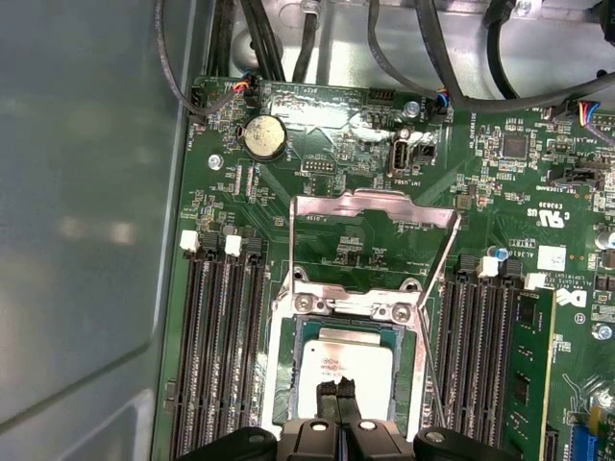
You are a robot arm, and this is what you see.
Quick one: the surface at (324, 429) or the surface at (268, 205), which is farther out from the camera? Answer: surface at (268, 205)
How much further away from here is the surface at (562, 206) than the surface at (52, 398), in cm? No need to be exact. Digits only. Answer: 7
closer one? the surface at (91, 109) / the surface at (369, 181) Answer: surface at (91, 109)
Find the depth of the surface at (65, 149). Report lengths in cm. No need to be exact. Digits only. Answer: 11
